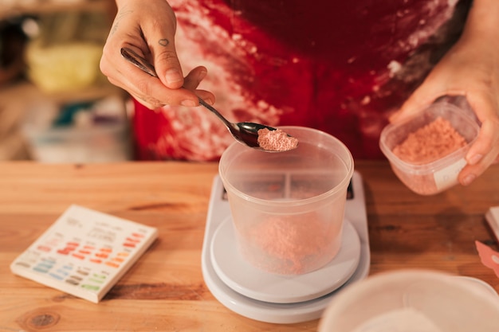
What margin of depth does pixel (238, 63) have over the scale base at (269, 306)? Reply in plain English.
Estimated 20.0 cm.
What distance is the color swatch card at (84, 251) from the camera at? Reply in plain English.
Looks like 79.9 cm.
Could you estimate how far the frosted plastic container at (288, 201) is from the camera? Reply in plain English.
Its depth is about 70.3 cm.
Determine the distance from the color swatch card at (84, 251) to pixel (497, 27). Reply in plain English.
Straight line: 50.9 cm.
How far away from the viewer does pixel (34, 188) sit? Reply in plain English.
Pixel (34, 188) sits about 91.3 cm away.
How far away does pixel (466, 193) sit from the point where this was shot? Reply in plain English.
Pixel (466, 193) sits about 86.8 cm away.
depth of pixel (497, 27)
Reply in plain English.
About 86.3 cm.
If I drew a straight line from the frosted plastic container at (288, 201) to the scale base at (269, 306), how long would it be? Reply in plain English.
Roughly 10.2 cm.
